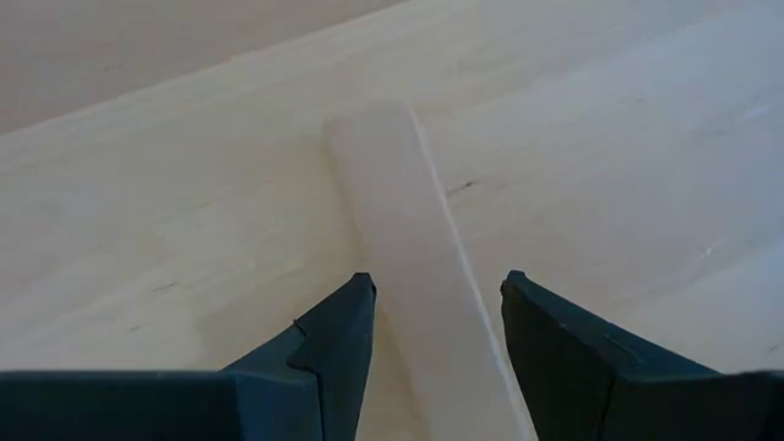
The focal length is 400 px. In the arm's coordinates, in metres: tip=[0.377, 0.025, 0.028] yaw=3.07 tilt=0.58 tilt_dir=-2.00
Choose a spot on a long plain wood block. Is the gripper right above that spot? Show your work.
Long plain wood block: pixel (404, 233)
Spot straight below the gripper: (405, 295)
Gap right in the image ≈ -0.001 m
Gap up in the image ≈ 0.022 m
Image right, in the arm's axes = (cos(yaw), sin(yaw)) = (cos(3.07), sin(3.07)) = (-0.997, 0.072)
Image up, in the arm's axes = (-sin(yaw), cos(yaw)) = (-0.072, -0.997)
Move = gap right × image right + gap up × image up = -0.001 × (-0.997, 0.072) + 0.022 × (-0.072, -0.997) = (-0.001, -0.022) m
Target = tip + move = (0.377, 0.025) + (-0.001, -0.022) = (0.376, 0.003) m
Length of the move = √((-0.001)² + (-0.022)²) = 0.022 m
Lined up (within 0.02 m)? 0.022 ≥ 0.02, so no
